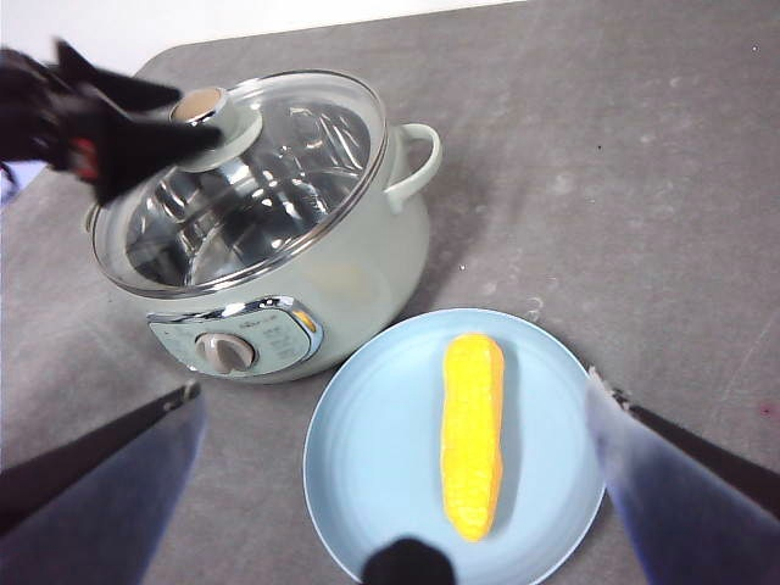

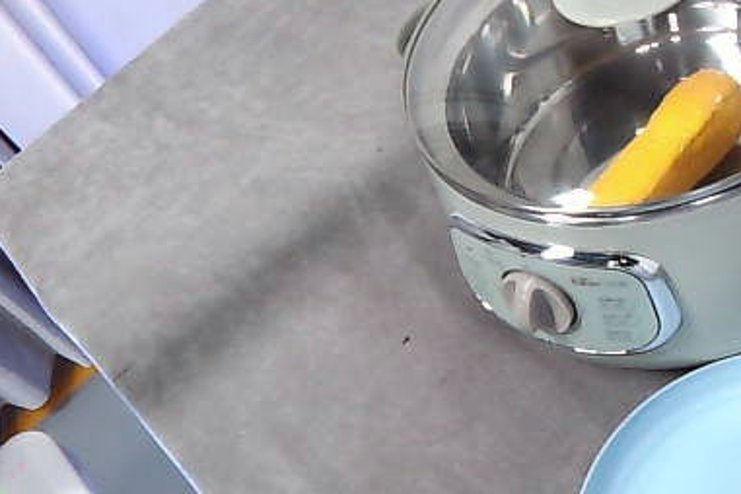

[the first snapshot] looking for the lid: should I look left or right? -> left
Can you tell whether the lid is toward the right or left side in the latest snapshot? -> right
